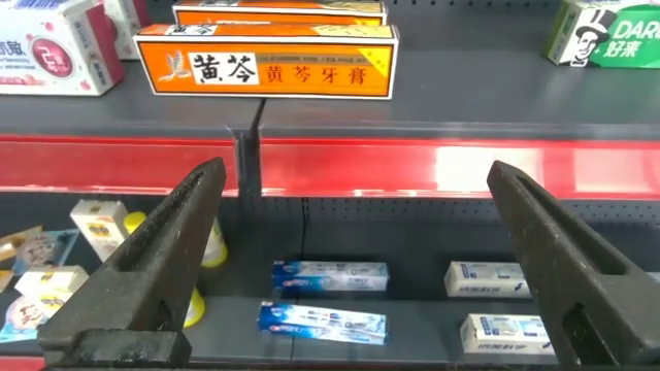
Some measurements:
### Depth of pixel 570,132 from the viewer?
23.5 centimetres

### Point to any orange boxes, then give the depth in cm.
266,62, 24.6 centimetres

